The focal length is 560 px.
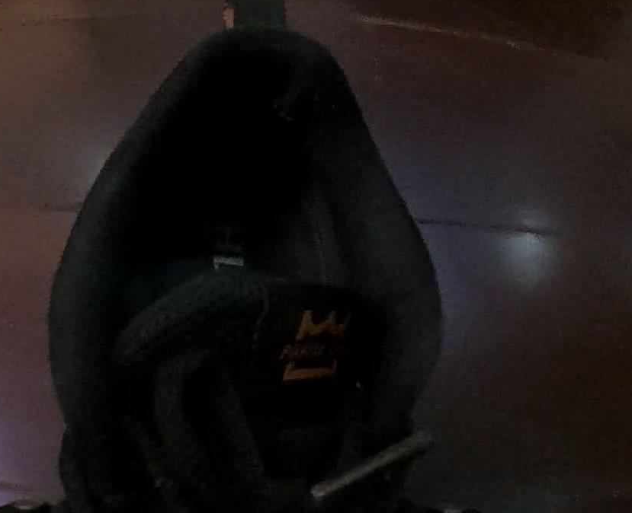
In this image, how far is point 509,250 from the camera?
0.243 metres

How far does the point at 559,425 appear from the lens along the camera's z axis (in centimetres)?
21.8

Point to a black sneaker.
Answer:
(242,310)

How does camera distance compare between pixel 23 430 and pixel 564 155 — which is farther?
pixel 564 155

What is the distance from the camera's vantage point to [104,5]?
0.888 ft

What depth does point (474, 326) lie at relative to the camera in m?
0.229

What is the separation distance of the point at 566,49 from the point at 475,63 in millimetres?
69

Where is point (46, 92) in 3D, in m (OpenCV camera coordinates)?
(-0.125, -0.084, 0.247)

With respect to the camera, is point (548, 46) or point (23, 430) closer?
point (23, 430)

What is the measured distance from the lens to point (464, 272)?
0.237 meters

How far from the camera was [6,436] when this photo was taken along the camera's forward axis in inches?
7.44

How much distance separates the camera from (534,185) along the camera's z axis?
0.256 metres

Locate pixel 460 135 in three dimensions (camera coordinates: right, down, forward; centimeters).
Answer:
(6.9, -5.8, 26.1)

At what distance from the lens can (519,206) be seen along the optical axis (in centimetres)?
25.1

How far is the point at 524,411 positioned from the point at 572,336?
4.3 cm

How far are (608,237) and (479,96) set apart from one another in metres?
0.092

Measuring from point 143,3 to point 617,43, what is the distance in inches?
11.00
